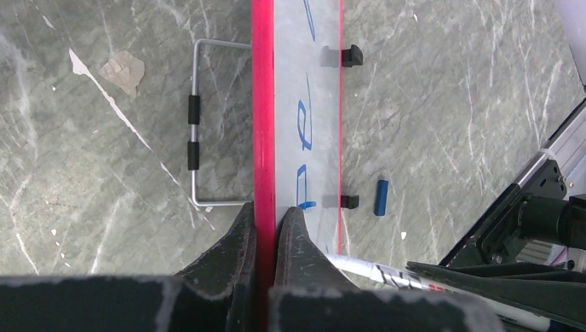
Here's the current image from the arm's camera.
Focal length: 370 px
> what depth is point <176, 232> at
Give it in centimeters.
Roughly 33.5 cm
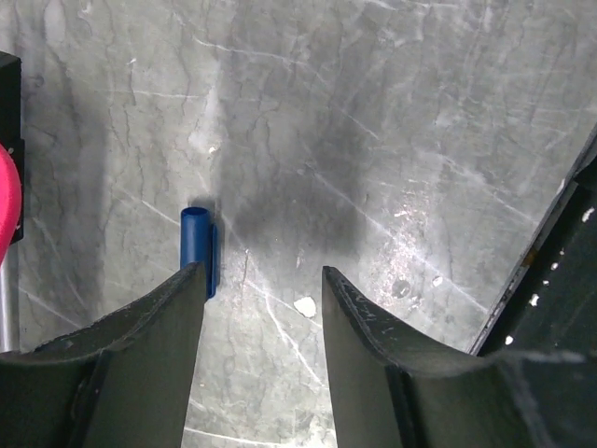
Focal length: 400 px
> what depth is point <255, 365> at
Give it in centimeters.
Roughly 18.7 cm
